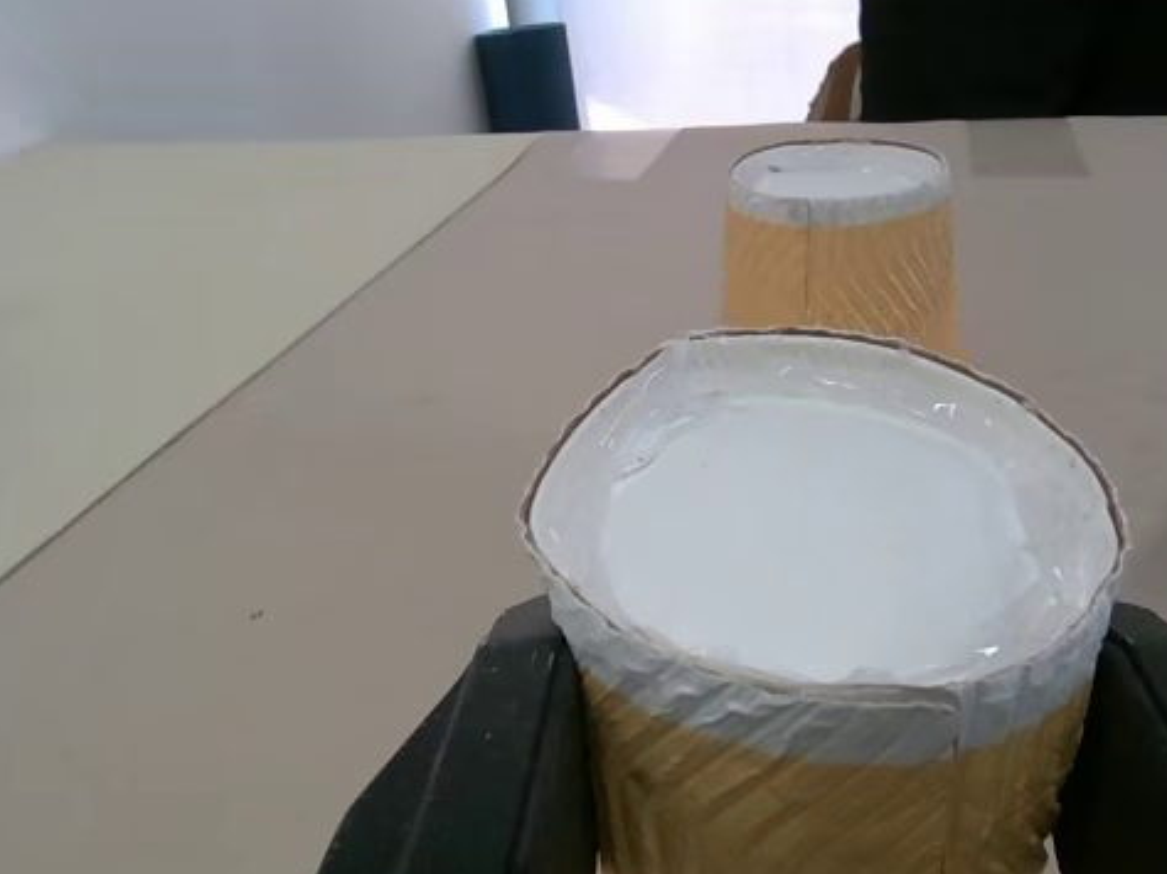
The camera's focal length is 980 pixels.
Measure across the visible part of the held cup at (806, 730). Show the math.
Actual span ≈ 3.9 cm
Endpoints: (594, 726), (1079, 737)
Apparent span = √((1079 − 594)² + (737 − 726)²) = 485 px
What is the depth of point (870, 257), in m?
0.21
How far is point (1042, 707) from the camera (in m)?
0.07
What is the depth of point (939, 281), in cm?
22.9
